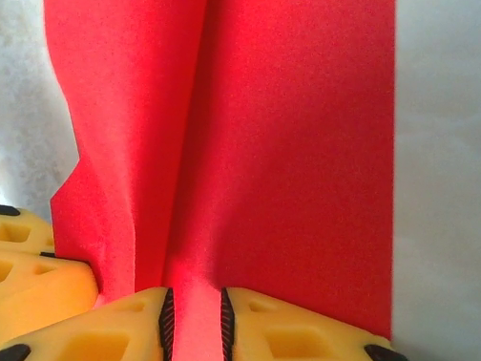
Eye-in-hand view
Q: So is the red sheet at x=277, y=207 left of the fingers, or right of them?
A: To grasp the red sheet at x=277, y=207, the jaws have to slide right.
